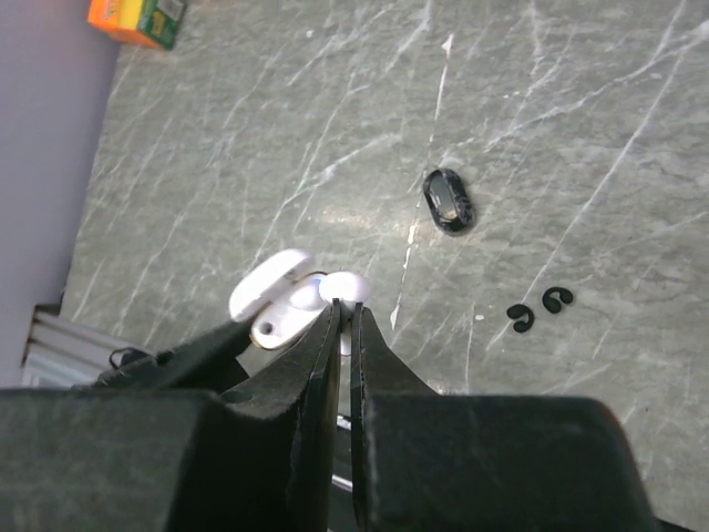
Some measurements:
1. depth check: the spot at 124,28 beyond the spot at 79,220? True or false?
false
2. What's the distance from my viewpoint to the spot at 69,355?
Estimated at 623 mm.
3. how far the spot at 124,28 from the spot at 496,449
~732 mm
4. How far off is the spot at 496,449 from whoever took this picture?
Estimated at 31 mm.
